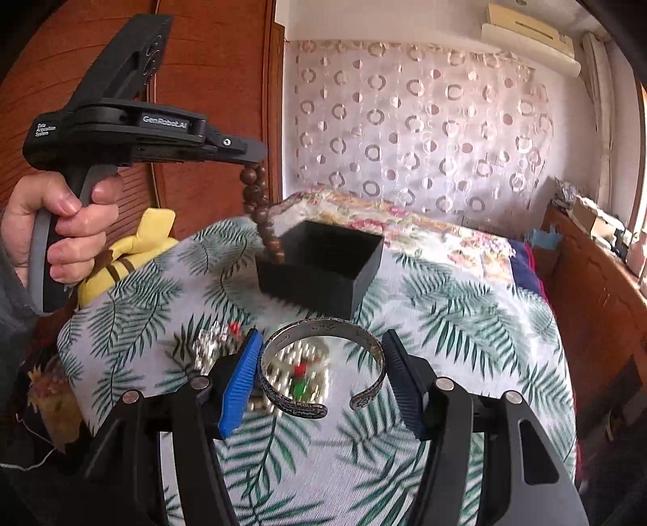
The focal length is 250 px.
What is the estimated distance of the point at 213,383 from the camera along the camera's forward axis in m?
0.072

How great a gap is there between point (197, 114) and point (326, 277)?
0.194m

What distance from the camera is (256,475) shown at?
0.139 metres

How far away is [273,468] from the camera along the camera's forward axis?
145 mm

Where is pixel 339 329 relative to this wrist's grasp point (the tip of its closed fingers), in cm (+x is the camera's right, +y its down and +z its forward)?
(0.8, -0.6, 0.5)

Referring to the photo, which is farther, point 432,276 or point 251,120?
point 251,120

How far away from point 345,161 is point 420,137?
71.5 cm

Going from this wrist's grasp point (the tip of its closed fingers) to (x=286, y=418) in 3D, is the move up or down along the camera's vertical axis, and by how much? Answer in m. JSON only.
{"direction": "down", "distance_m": 0.087}

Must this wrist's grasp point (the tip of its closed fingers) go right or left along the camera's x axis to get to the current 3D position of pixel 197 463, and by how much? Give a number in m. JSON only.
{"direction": "left", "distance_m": 0.030}

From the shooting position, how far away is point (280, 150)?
7.268 ft

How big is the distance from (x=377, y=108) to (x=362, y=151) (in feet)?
1.394

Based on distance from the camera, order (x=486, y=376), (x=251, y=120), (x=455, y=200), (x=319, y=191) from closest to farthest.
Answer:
(x=486, y=376)
(x=251, y=120)
(x=319, y=191)
(x=455, y=200)

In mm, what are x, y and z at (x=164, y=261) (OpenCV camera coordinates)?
(-288, -20, 389)

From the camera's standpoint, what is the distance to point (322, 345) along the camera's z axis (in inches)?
9.97

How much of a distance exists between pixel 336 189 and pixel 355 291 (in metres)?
2.151

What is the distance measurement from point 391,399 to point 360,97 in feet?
7.244

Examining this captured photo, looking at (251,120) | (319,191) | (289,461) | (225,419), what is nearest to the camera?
(225,419)

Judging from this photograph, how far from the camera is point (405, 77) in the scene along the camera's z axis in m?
1.457

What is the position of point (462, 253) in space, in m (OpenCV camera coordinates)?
(0.660, -0.090, 1.035)

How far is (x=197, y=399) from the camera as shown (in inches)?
2.46

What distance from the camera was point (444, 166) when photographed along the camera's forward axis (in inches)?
68.05

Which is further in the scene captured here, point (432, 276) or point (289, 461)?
point (432, 276)

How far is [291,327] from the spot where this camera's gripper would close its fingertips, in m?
0.020

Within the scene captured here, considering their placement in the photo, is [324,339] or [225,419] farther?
[324,339]

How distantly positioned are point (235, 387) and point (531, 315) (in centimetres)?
40.1

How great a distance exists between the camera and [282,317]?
0.946 ft

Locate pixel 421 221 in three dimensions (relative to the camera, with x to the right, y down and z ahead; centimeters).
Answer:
(56.1, -28.9, 131.0)
